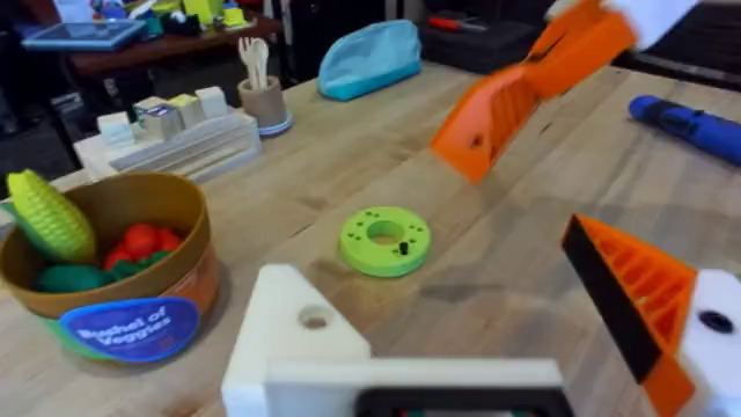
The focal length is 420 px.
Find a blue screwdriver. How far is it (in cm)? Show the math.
Pixel: (689, 122)
Edge pixels: (682, 140), (696, 110)
Apparent span = √((696 - 682)² + (140 - 110)²) = 33 px
True span ≈ 4.3 cm
Distance from the camera = focal length · true span / apparent span = 420 · 4.3 / 33 = 54.7 cm
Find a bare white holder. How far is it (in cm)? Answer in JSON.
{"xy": [294, 336], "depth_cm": 10.0}
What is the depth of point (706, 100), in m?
0.700
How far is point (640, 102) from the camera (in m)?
0.626
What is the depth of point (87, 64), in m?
1.215
